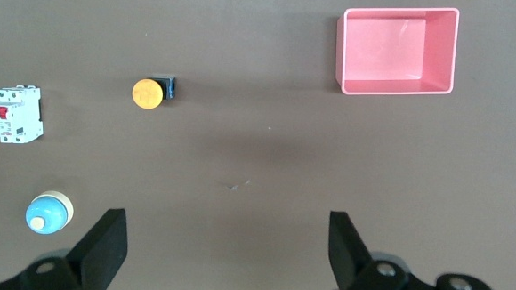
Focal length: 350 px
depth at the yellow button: 442 mm
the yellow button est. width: 40 mm
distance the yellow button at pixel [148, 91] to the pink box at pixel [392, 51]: 350 mm
